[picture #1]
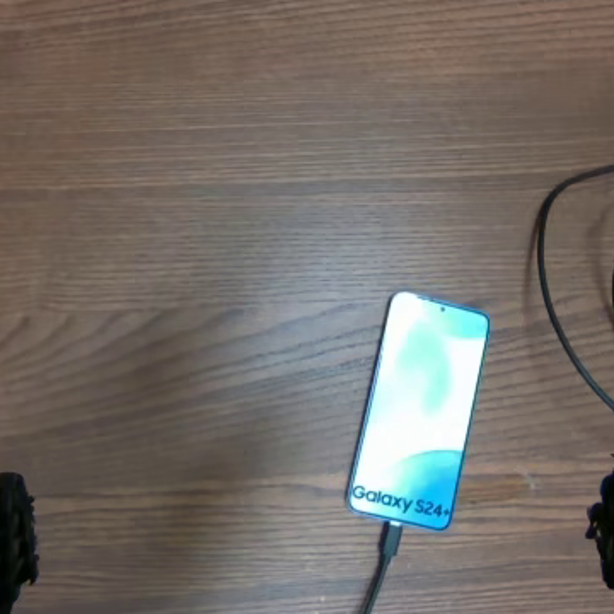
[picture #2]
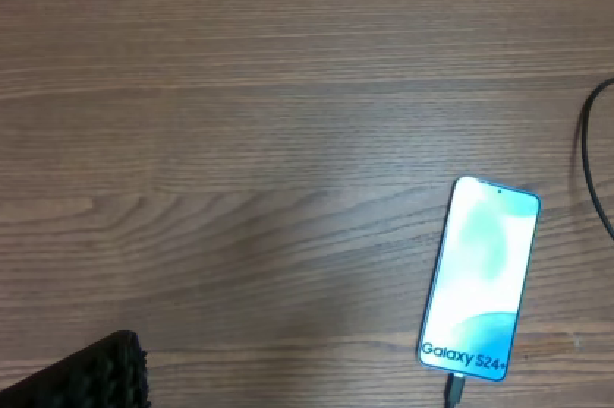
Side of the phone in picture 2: right.
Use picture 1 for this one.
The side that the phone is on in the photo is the right.
